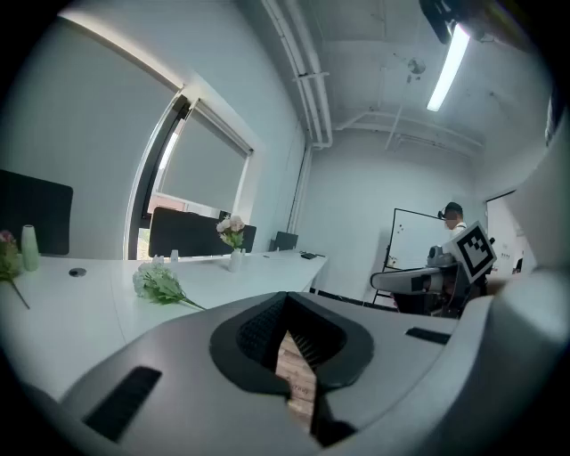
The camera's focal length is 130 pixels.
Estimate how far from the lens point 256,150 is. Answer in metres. 1.228 m
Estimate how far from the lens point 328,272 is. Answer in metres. 2.223 m
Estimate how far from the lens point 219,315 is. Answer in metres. 0.062 m
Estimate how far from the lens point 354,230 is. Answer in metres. 2.146 m
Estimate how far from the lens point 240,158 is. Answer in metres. 1.147 m
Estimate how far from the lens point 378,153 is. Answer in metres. 2.072 m
